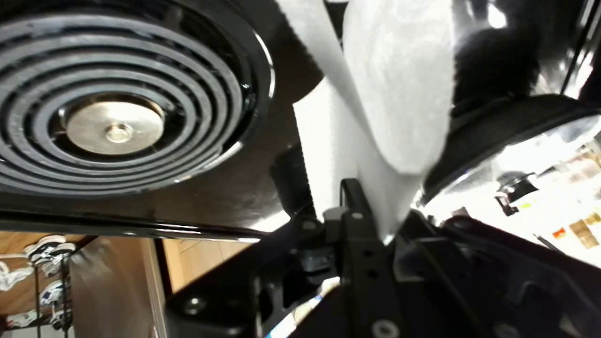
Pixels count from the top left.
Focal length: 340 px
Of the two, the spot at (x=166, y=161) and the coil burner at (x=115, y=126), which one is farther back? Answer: The spot at (x=166, y=161).
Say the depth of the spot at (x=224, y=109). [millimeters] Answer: 264 mm.
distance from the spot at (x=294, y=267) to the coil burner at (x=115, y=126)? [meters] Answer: 0.185 m.
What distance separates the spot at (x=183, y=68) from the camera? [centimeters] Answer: 21.9 cm.
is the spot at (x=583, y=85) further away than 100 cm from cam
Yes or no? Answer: No.
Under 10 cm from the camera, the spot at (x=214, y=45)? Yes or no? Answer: No.
